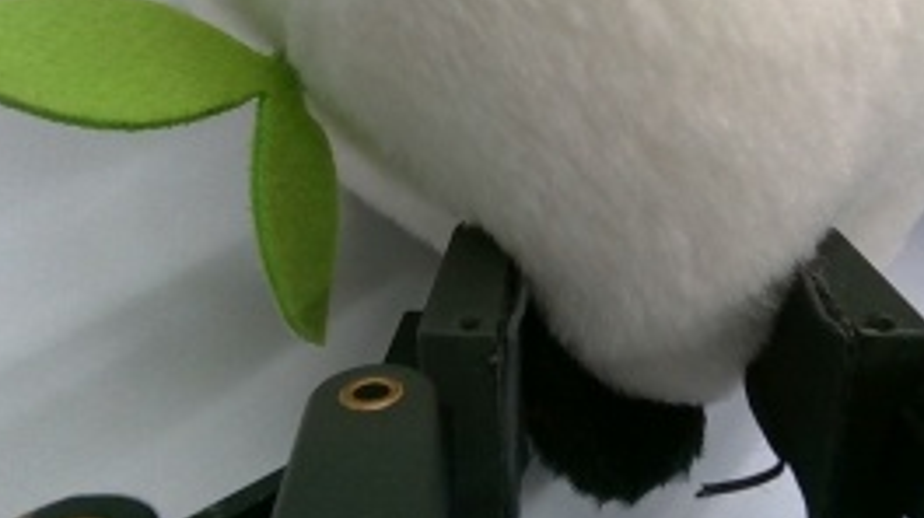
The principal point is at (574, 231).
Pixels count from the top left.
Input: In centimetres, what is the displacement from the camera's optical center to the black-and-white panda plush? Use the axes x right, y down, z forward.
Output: (0.9, -2.1, 7.7)
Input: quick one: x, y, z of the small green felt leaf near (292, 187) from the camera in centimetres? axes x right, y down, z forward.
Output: (-3.6, -0.6, 9.7)
